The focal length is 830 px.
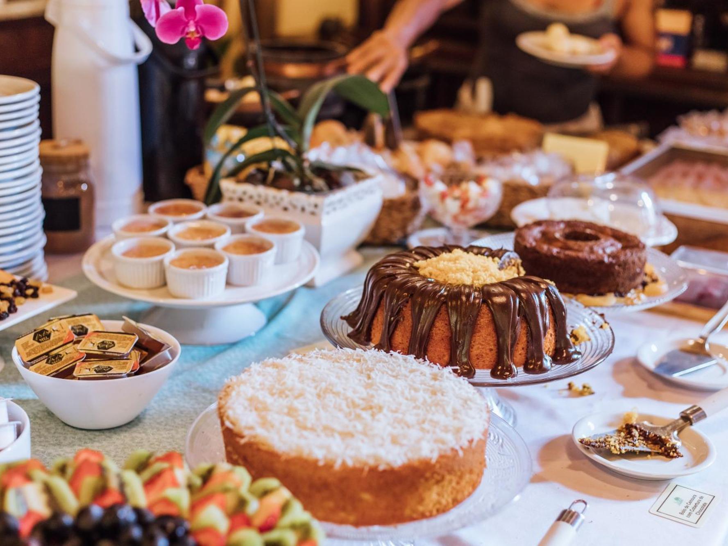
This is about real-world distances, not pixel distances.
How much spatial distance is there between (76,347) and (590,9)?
313 cm

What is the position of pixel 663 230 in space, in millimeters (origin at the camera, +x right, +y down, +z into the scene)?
(727, -104, 2024)

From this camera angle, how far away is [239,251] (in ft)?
5.02

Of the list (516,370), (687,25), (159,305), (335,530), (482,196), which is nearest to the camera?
(335,530)

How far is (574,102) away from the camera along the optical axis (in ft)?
12.1

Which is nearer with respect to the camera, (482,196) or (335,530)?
(335,530)

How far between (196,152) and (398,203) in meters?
0.59

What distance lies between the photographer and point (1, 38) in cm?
212

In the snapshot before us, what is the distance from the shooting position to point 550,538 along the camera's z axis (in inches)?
36.8

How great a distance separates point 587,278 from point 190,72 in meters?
1.14

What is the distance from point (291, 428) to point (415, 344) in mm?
378

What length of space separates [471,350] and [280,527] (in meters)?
0.58

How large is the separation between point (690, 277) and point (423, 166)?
74cm

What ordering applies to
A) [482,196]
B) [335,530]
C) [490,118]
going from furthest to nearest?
[490,118], [482,196], [335,530]

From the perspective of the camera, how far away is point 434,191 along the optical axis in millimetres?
1921

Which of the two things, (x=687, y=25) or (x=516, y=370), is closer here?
(x=516, y=370)

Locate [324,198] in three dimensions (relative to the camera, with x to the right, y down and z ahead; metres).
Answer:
(-0.08, -0.16, 1.72)

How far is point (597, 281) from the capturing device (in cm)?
157

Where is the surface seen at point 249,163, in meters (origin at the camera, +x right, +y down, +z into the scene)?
(-0.25, -0.24, 1.81)

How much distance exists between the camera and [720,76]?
4473mm

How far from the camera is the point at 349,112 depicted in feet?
9.66

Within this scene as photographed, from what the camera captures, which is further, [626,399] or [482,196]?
[482,196]

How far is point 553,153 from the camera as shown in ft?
7.68
